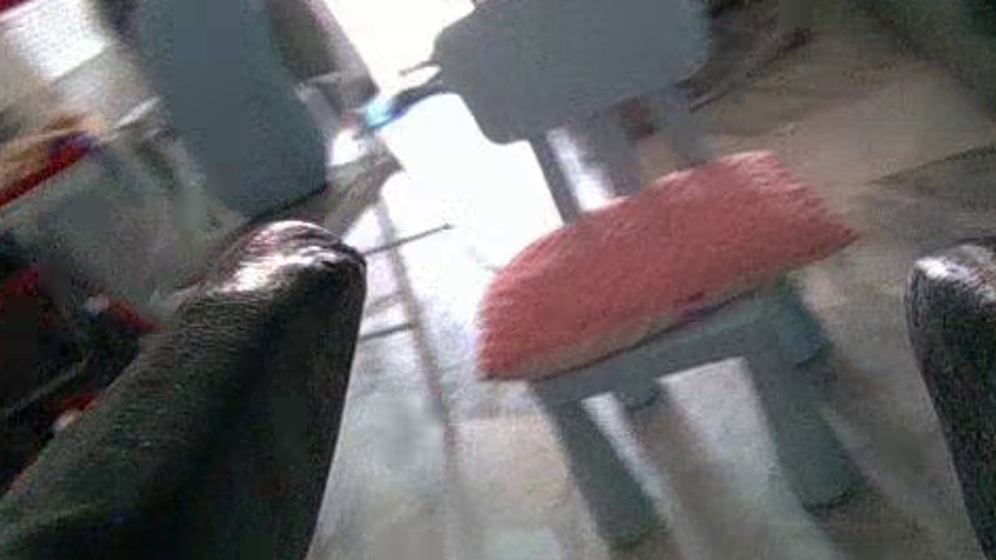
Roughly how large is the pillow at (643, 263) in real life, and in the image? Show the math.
Physical size ≈ 39.9 cm
Edge pixels: (481, 339), (808, 188)
Size in pixels = √((808 - 481)² + (339 - 188)²) = 360 px
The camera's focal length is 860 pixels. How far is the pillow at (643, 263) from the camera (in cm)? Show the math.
Depth = focal length · physical size / size in pixels = 860 · 39.9 / 360 = 95.3 cm
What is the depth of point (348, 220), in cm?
138.9
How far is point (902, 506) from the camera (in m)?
0.954
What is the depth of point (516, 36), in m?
1.057
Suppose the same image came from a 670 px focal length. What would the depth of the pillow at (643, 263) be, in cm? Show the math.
Depth = focal length · physical size / size in pixels = 670 · 39.9 / 360 = 74.3 cm
